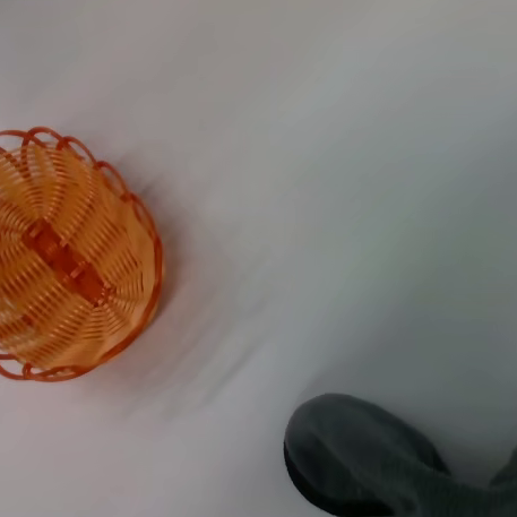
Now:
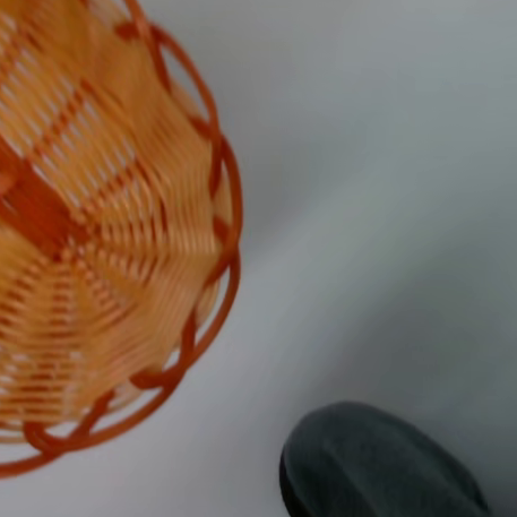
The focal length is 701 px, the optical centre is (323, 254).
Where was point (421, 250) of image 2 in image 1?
[370, 272]
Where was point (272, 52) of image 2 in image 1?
[239, 129]
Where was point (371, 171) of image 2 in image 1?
[325, 214]
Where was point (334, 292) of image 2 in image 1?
[305, 313]
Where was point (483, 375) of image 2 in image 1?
[427, 365]
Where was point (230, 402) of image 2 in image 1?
[233, 407]
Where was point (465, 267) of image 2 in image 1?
[406, 282]
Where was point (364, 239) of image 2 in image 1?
[325, 268]
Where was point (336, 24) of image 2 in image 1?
[287, 101]
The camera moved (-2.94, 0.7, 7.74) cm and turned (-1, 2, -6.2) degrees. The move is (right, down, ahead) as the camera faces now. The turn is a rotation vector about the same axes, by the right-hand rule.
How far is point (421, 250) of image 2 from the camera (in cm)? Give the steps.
In image 1: (370, 272)
Lens distortion: small
With the camera's turn undone = (370, 272) rotated by (1, -2, 6.2) degrees = (344, 263)
Disparity in x = 344 - 421 = -77 px
Pixels from centre = 344 - 323 = 21 px
Depth = (focal length * move right - pixels from centre * move ahead) / disparity = (701 * (-2.94) - 21 * 7.74) / (-77) = (-2060.94 - 162.54) / (-77) = -2223.48 / (-77) = 28.9 cm
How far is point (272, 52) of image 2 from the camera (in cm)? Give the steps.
In image 1: (239, 129)
Lens distortion: small
With the camera's turn undone = (239, 129) rotated by (1, -2, 6.2) degrees = (229, 106)
Disparity in y = 106 - 52 = 54 px
Pixels from centre = 106 - 254 = -148 px
Depth = (focal length * move down - pixels from centre * move ahead) / disparity = (701 * 0.7 - (-148) * 7.74) / 54 = (490.7 - (-1145.52)) / 54 = 1636.22 / 54 = 30.3 cm
